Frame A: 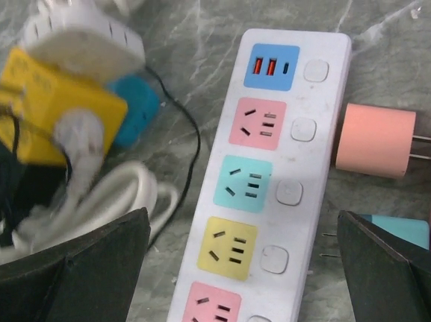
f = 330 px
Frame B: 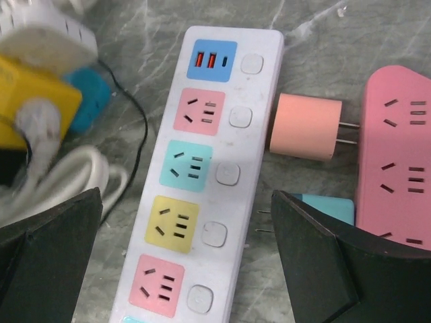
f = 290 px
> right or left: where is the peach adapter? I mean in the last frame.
Right.
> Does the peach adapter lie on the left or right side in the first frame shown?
Right.
